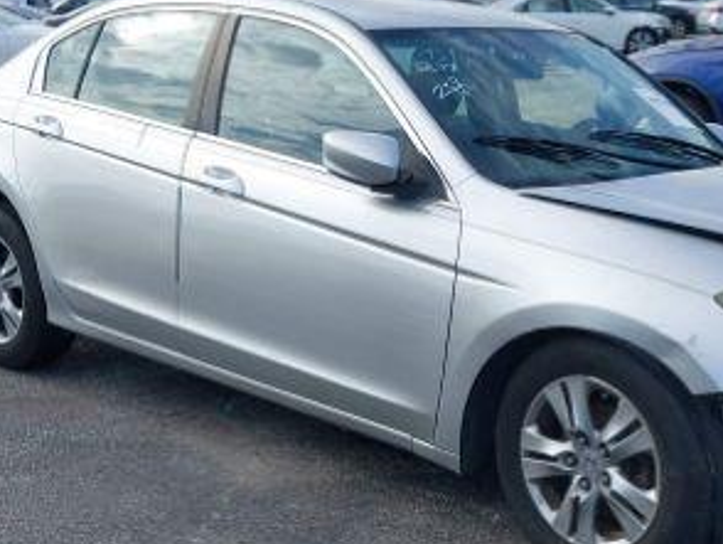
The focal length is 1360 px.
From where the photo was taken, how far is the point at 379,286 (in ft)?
13.5

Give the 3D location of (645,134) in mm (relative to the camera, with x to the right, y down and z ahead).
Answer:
(1005, -487, 4796)

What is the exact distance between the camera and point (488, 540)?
4094 millimetres

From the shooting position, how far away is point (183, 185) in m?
4.75

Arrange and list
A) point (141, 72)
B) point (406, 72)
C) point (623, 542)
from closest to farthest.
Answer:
point (623, 542) < point (406, 72) < point (141, 72)

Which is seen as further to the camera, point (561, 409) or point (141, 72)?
point (141, 72)

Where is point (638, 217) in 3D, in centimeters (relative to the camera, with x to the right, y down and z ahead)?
(78, -15, 381)

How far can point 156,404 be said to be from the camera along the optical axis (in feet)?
17.7

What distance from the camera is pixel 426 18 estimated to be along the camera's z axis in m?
4.81

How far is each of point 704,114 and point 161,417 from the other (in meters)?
6.10

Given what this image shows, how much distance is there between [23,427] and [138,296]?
0.69 meters

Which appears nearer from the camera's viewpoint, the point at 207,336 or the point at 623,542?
the point at 623,542

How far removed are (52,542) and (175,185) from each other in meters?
1.33

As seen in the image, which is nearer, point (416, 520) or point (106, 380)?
point (416, 520)

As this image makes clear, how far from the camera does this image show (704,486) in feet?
11.3

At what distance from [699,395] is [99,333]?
2.59m

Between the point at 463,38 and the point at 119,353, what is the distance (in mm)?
2264

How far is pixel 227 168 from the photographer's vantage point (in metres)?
4.61

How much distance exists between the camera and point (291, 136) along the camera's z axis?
4.53 meters

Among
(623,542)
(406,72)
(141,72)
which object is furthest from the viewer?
(141,72)

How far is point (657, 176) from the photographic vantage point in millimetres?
4393

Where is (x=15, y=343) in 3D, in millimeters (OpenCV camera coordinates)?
(-1422, 295, 5661)

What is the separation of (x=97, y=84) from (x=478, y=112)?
66.6 inches
